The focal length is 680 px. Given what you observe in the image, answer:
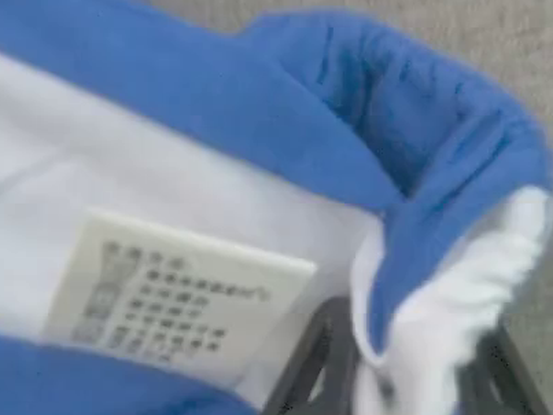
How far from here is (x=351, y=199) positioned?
96mm

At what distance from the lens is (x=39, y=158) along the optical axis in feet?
0.303

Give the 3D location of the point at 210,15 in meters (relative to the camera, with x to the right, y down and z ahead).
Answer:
(-0.012, -0.038, 0.142)

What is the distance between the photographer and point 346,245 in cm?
9.5

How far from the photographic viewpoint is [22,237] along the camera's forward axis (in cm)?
9.3

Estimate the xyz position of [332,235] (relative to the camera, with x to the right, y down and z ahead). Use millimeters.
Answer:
(8, 4, 95)

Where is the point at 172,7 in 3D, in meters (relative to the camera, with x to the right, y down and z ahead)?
(-0.020, -0.041, 0.146)

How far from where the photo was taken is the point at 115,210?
9.3cm

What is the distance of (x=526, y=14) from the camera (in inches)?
4.50

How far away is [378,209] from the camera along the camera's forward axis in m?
0.096

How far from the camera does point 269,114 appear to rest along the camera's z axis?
9.4 centimetres

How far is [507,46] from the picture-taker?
0.114 meters
